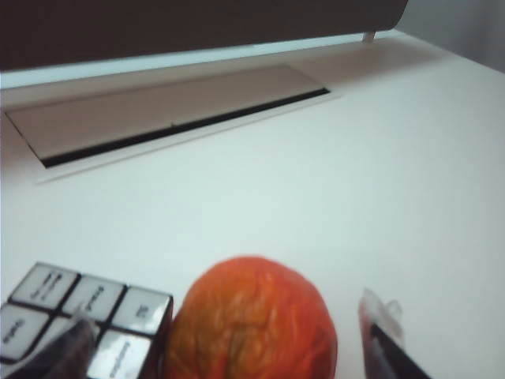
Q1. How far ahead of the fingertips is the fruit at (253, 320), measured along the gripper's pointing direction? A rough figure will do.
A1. about 1in

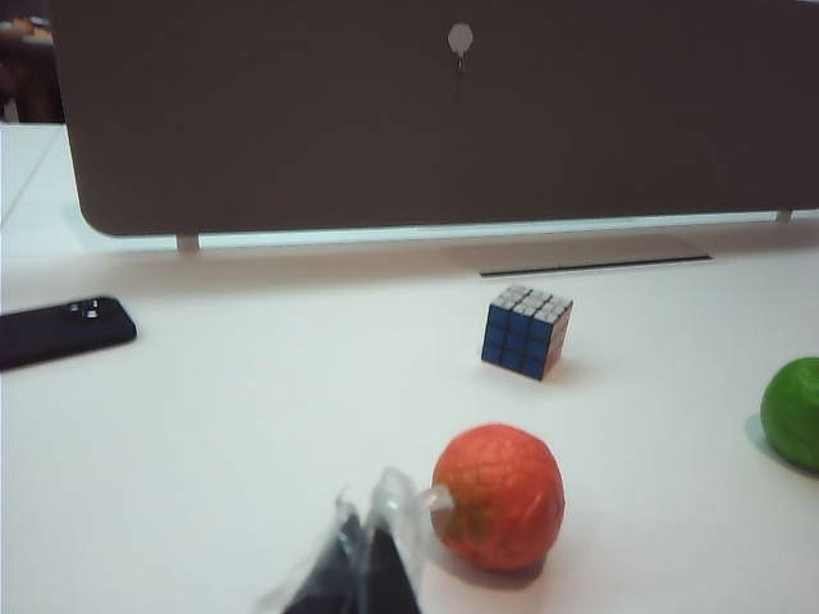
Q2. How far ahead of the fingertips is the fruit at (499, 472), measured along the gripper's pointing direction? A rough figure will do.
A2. about 6in

